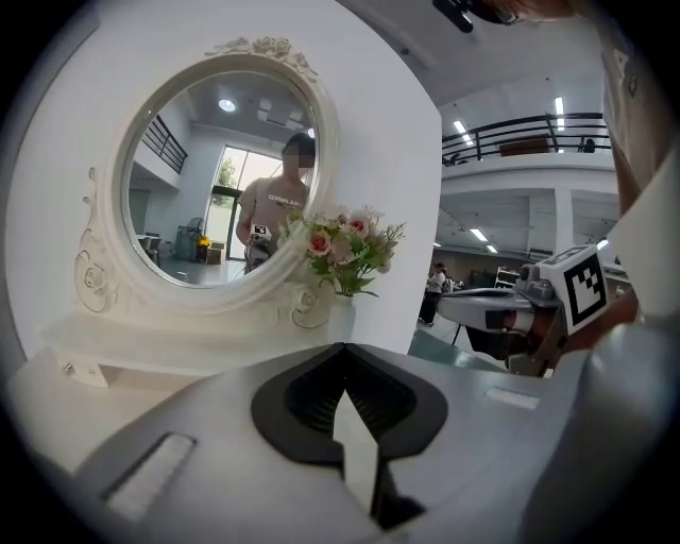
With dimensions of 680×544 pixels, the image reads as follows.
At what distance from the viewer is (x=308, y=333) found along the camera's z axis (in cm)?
38.8

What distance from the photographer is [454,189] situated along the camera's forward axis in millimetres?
2204

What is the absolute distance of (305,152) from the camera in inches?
13.03

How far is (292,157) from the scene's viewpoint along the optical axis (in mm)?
327

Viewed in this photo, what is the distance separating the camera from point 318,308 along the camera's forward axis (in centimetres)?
39.4

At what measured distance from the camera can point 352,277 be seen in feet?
1.049

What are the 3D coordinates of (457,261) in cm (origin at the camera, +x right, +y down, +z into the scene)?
(382.0, -23.9, 472.2)

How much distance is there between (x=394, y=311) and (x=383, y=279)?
0.178 metres

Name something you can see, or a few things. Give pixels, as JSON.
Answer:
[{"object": "knob", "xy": [69, 369]}]

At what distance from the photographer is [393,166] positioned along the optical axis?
1.656 feet

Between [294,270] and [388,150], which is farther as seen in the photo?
[388,150]

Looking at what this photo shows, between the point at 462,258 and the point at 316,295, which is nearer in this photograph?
the point at 316,295

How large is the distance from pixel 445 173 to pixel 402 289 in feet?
9.089

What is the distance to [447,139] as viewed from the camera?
7.161 feet

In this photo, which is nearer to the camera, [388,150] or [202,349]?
[202,349]

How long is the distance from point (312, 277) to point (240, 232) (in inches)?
7.59

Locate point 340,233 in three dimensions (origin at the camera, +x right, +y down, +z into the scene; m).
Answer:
(-0.005, -0.057, 0.252)

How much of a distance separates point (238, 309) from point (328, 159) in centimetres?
38.9
